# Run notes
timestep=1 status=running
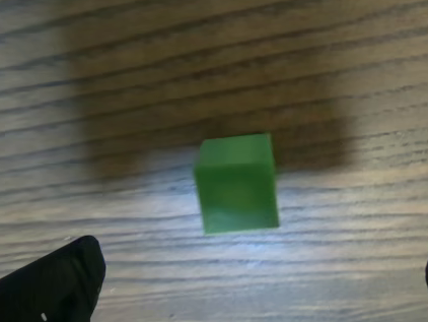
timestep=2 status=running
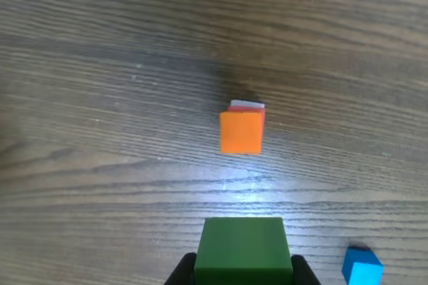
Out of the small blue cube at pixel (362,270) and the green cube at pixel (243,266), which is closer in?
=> The green cube
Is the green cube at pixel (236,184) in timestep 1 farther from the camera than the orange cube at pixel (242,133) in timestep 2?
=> No
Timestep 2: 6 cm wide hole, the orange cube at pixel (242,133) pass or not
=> Yes
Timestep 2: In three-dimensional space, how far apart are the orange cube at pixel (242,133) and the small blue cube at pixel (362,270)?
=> About 15.9 cm
